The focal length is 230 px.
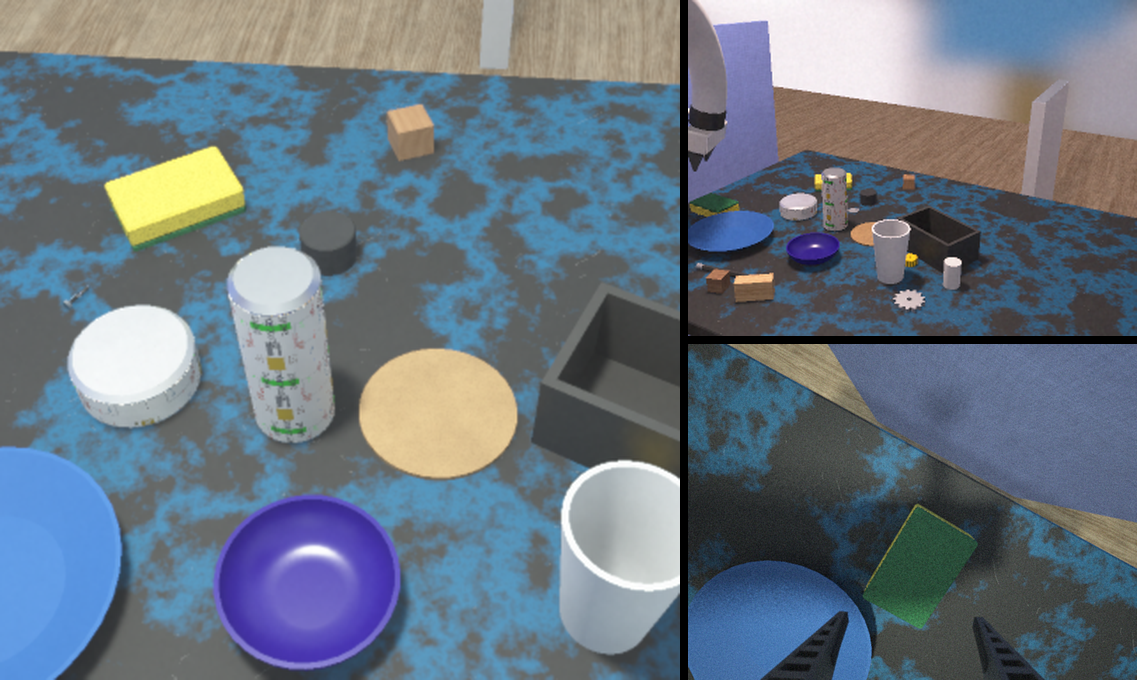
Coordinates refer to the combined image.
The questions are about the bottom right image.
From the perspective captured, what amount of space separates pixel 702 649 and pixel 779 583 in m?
0.096

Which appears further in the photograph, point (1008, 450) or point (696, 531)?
point (1008, 450)

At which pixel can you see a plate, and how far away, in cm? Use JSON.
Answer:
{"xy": [768, 622], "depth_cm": 22.8}

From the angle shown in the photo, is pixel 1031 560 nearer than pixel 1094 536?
Yes

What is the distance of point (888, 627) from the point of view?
0.765 feet

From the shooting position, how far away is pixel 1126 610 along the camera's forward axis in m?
0.230

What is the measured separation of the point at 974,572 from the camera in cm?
22.3

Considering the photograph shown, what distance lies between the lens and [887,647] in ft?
0.776

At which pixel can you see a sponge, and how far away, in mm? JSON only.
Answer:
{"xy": [919, 567], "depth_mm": 195}

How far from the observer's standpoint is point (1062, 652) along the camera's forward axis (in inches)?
9.36

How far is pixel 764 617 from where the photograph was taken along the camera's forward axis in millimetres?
227

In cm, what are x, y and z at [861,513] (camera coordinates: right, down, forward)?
(-4.8, 0.1, 21.4)

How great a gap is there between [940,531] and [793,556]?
0.145 m

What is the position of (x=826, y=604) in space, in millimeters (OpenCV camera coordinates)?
(-84, 91, 223)

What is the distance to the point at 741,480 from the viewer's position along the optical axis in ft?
0.686

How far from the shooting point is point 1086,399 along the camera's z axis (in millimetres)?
231

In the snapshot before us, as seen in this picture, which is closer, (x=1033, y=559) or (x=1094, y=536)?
(x=1033, y=559)

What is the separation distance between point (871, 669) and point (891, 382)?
1.654 ft

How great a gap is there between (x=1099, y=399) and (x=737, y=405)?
33.8cm
